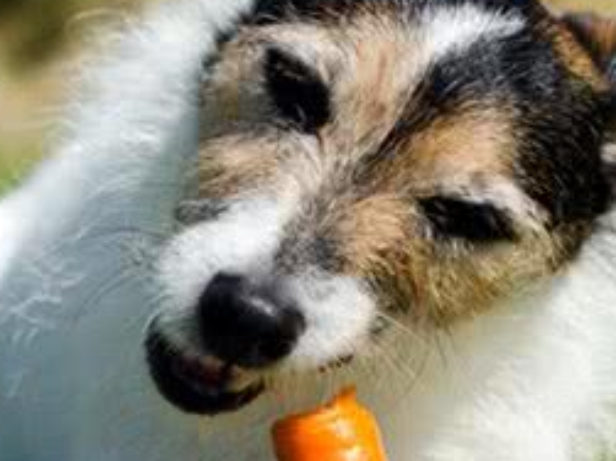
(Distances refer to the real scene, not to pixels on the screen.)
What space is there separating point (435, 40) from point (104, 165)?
3.02 ft

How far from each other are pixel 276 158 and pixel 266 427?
652 mm

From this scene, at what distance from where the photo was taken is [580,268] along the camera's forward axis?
4530mm

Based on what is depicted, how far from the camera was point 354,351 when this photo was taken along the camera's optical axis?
3.98 metres

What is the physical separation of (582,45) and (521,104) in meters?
0.44

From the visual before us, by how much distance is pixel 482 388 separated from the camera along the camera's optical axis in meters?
4.48

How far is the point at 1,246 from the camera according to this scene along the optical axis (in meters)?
5.60

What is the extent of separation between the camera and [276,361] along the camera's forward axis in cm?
379

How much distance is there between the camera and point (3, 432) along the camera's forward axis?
511 cm

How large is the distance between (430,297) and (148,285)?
24.6 inches

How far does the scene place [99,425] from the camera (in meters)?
4.48

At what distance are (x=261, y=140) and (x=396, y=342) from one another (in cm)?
52

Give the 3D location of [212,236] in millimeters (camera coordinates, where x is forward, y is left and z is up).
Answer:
(3849, 186, -12)

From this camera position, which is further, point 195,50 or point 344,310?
point 195,50

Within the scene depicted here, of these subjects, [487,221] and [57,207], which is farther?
[57,207]

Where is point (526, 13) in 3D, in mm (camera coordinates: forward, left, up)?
(4334, -475, 474)

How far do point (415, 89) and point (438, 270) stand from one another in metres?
0.38

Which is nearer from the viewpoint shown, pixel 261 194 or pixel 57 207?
pixel 261 194

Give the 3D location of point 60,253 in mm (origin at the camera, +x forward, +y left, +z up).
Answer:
(4741, 596, -57)

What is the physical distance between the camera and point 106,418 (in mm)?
4467

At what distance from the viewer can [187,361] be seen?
154 inches
